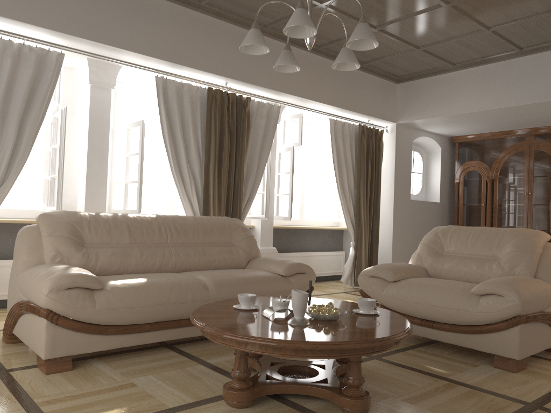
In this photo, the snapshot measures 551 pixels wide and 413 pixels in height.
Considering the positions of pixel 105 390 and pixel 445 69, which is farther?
pixel 445 69

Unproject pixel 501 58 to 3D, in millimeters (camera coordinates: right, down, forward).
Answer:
(2641, -1730, 5569)

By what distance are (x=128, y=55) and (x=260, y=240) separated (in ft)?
8.53

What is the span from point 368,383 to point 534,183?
5212mm

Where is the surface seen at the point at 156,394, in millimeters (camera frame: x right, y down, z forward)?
(-593, 939, 2376)

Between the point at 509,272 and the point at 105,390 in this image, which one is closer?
the point at 105,390

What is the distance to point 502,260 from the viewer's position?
11.8 feet

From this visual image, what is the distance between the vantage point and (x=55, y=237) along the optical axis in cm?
317

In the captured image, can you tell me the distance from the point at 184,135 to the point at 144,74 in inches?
29.9

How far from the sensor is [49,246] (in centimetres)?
314

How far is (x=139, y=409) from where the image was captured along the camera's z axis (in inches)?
86.4

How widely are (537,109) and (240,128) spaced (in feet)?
11.6

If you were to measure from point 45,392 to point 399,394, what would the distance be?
5.89 feet

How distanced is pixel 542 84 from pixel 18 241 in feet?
17.6

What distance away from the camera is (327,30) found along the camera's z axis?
503cm

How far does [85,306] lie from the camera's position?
270 centimetres

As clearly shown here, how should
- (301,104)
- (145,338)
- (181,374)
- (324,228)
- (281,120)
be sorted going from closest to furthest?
1. (181,374)
2. (145,338)
3. (301,104)
4. (281,120)
5. (324,228)

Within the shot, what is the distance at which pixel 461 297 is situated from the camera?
324 centimetres

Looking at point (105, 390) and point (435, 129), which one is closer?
point (105, 390)

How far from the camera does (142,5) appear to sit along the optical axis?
166 inches

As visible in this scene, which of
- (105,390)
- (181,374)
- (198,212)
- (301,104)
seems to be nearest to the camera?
(105,390)

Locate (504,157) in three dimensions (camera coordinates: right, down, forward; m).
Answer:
(3.35, -0.72, 6.97)

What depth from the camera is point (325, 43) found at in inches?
212
